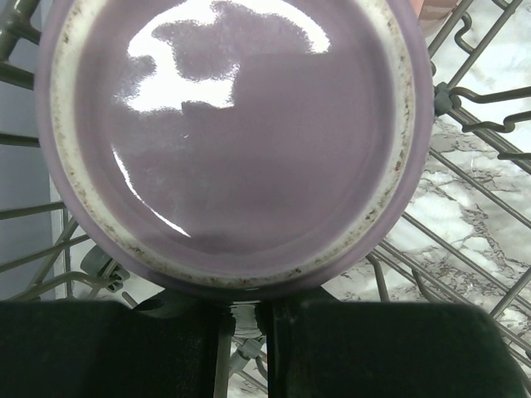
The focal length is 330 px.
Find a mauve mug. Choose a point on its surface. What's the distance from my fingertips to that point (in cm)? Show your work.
Where the fingertips would meet: at (252, 243), depth ≈ 14.9 cm
Mauve mug: at (235, 145), depth ≈ 7.9 cm
Forward = object depth − fingertip depth = 7.9 − 14.9 = -7.0 cm
Right of the fingertips ≈ -0.1 cm
Down from the fingertips ≈ -3.2 cm
Distance = √(forward² + right² + down²) = √((-7.0)² + (-0.1)² + (-3.2)²) = 7.7 cm
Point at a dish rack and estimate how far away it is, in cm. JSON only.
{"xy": [437, 269], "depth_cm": 23.0}
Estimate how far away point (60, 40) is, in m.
0.071
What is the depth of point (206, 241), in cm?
8.1
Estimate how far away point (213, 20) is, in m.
0.074
